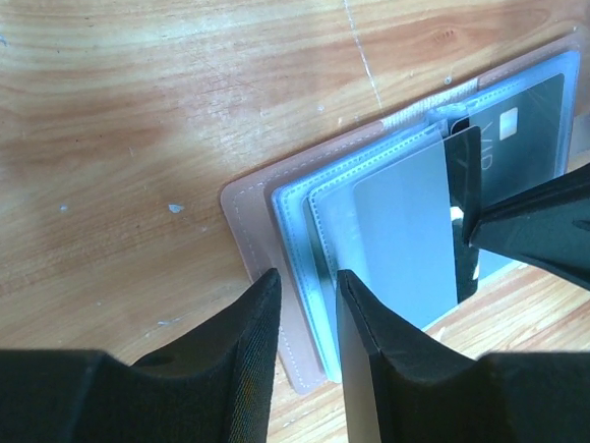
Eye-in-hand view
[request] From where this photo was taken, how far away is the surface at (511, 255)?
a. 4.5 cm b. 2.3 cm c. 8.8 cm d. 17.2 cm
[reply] d. 17.2 cm
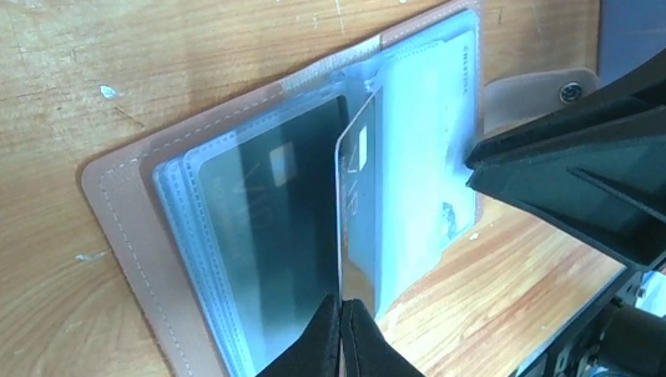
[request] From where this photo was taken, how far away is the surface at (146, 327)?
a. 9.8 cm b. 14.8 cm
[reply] b. 14.8 cm
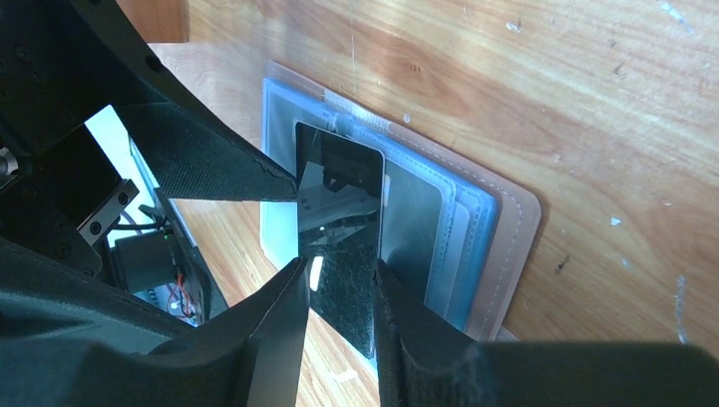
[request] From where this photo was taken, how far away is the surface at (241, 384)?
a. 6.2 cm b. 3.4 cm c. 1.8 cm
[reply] a. 6.2 cm
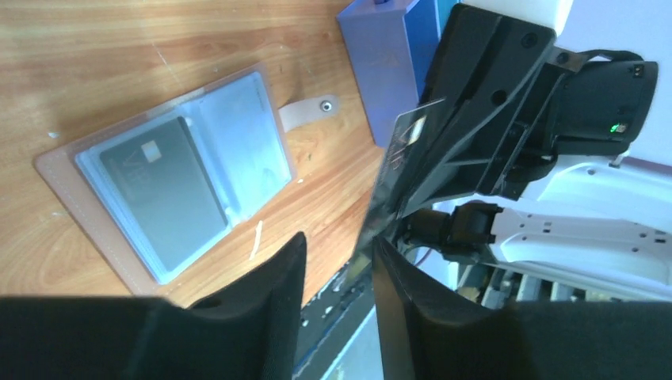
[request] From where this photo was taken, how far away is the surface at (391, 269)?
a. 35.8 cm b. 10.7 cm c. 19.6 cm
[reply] b. 10.7 cm
